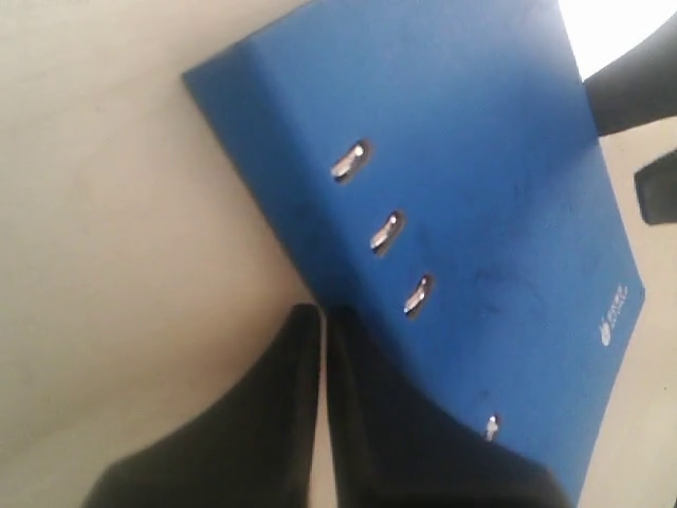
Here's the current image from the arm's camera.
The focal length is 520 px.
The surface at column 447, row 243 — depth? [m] 0.133m
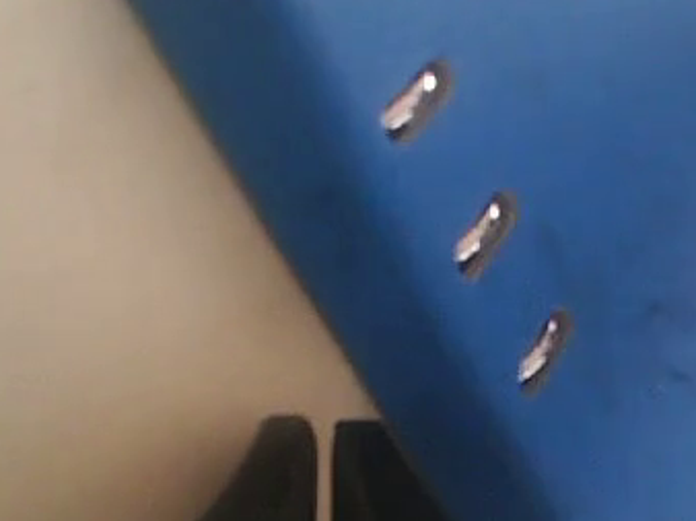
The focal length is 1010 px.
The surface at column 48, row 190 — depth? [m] 0.107m
